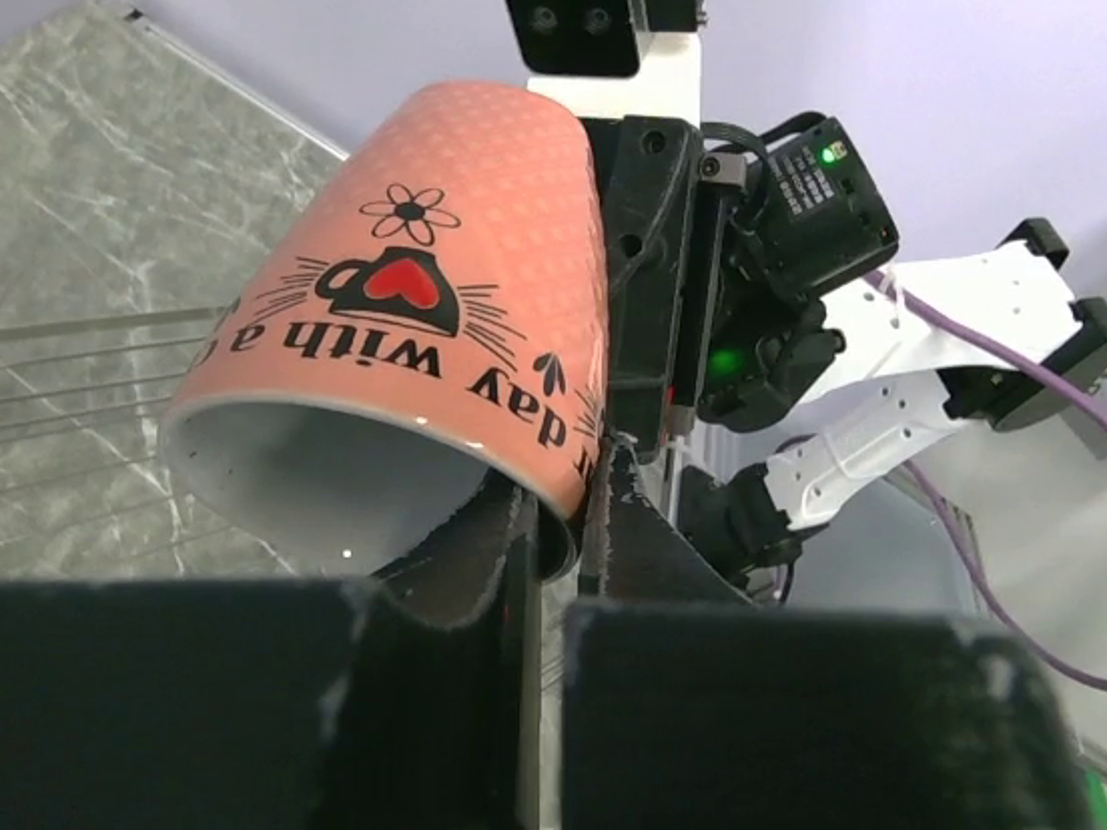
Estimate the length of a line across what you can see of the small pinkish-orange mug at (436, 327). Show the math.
Real size ~ 6.5 cm
Edges: (217, 327), (604, 327)
Apparent size = 604 - 217 = 387 px
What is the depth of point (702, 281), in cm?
24.6
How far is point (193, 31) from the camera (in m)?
0.792
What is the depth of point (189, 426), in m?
0.121
